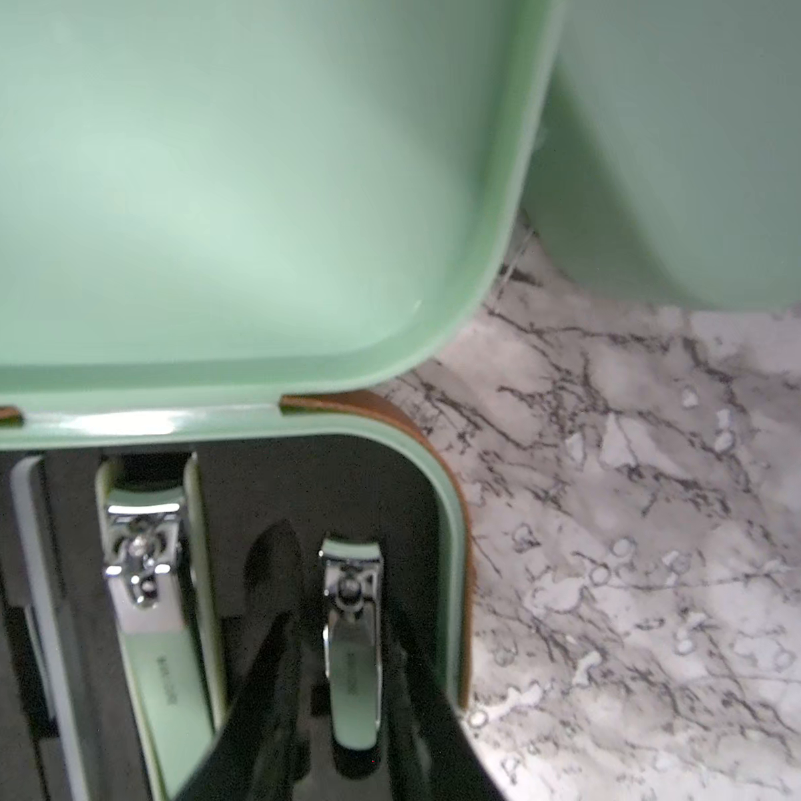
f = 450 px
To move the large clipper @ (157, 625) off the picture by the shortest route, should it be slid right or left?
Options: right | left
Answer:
left
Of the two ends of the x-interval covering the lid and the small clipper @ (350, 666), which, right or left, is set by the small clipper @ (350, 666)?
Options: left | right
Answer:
right
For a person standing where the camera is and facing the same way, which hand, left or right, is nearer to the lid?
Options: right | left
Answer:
left
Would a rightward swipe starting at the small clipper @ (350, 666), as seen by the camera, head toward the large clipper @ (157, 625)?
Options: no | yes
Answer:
no
